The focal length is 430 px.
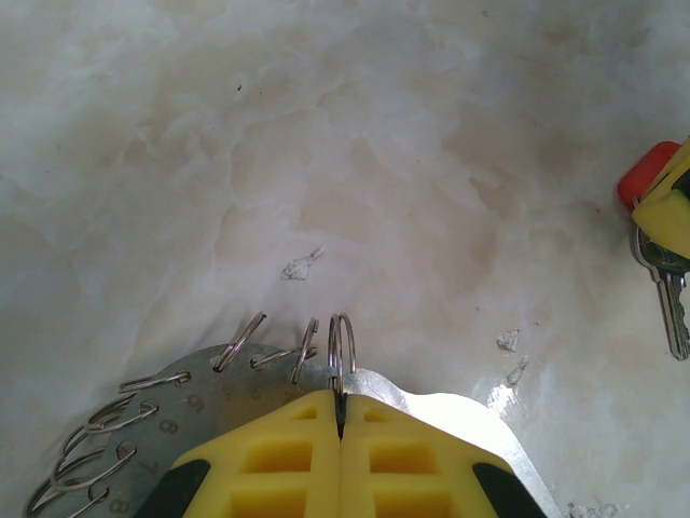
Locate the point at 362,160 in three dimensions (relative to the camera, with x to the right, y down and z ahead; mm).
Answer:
(9, -37, 154)

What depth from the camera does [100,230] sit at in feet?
0.424

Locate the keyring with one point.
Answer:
[240,342]

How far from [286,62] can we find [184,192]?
6.8cm

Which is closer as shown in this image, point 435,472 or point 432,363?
point 435,472

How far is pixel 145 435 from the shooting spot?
110 mm

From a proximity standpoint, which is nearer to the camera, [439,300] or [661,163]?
[439,300]

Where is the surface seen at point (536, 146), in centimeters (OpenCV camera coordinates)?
(8.0, -4.7, 17.1)

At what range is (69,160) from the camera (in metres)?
0.135

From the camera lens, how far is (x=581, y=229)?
160mm

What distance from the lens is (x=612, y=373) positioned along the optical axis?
141 millimetres

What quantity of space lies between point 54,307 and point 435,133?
141 millimetres

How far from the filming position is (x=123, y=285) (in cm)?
12.5

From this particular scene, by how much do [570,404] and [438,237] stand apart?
0.224 ft

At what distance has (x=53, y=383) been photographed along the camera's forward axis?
0.369 feet

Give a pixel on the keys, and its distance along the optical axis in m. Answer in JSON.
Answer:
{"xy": [656, 257], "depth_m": 0.159}

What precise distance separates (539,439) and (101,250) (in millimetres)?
145

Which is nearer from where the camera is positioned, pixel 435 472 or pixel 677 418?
pixel 435 472

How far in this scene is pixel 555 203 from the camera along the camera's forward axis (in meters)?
0.162
